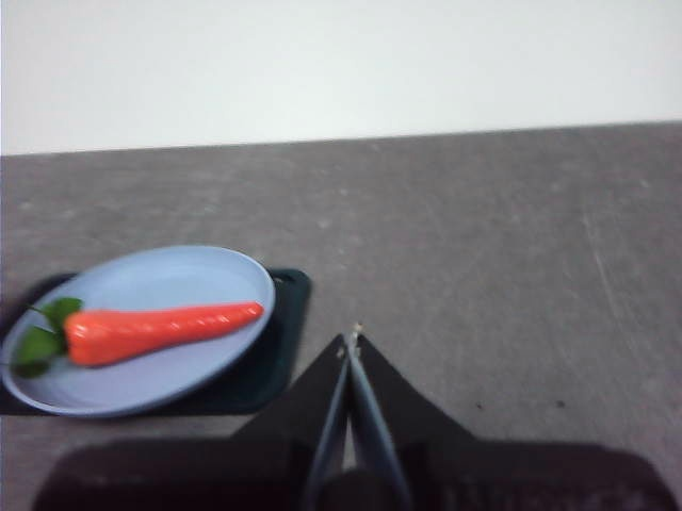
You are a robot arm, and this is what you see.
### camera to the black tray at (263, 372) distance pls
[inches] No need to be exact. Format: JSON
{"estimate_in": 14}

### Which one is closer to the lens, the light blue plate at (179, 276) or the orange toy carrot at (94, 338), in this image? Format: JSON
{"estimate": "orange toy carrot"}

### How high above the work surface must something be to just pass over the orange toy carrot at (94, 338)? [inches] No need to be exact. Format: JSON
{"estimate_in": 2}

